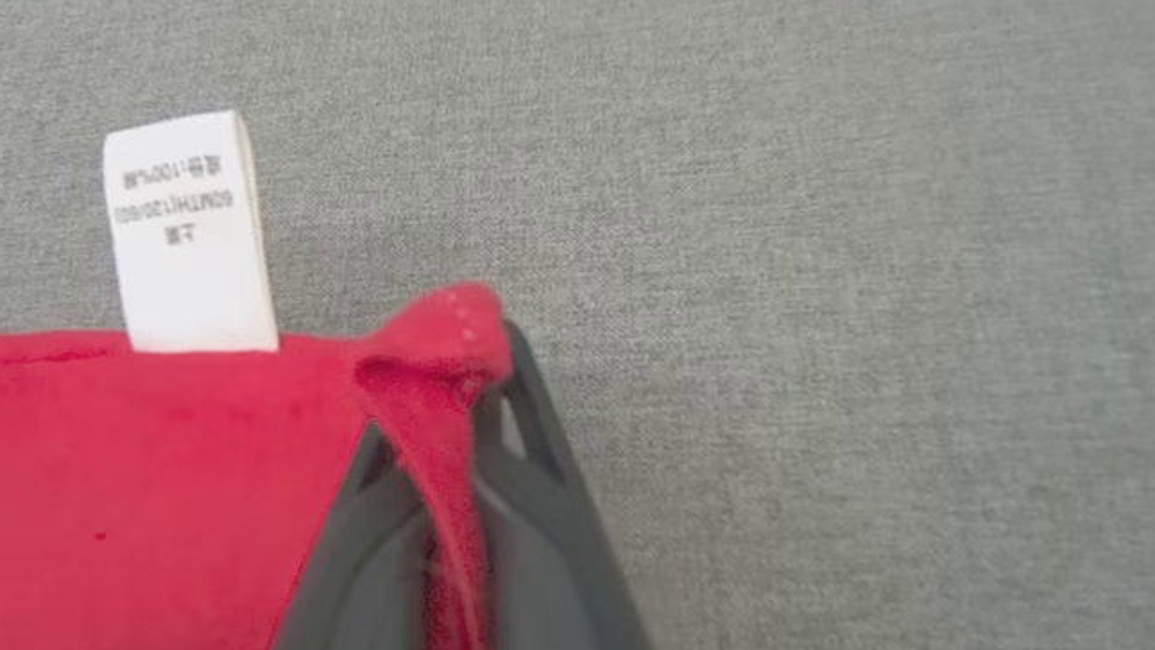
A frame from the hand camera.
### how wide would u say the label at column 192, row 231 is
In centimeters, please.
2.1 centimeters

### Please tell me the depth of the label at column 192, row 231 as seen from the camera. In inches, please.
That's 4.8 inches.

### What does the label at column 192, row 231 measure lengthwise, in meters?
I'd put the label at column 192, row 231 at 0.032 meters.

